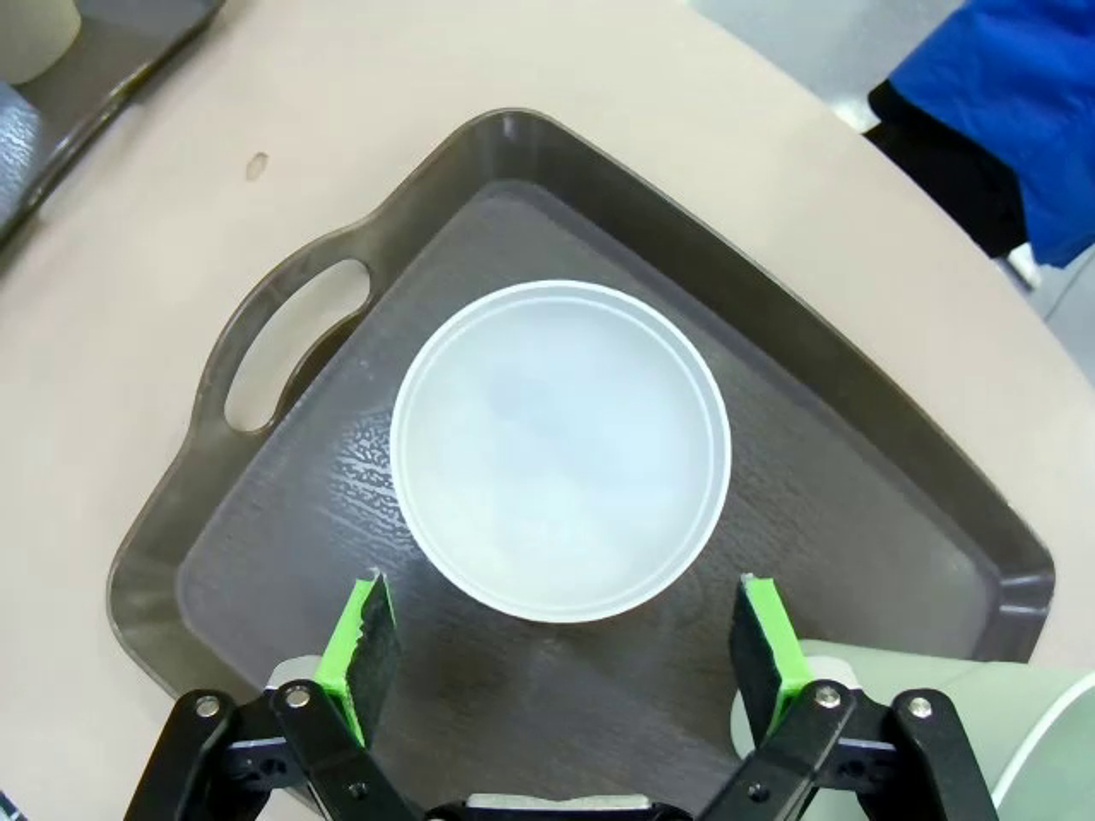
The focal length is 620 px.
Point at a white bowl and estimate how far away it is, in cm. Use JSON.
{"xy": [562, 450], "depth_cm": 24.7}
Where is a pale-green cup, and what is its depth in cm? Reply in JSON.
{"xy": [1006, 698], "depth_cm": 11.4}
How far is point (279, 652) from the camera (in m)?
0.226
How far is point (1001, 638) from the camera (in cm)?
26.4
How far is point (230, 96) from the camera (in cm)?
26.5
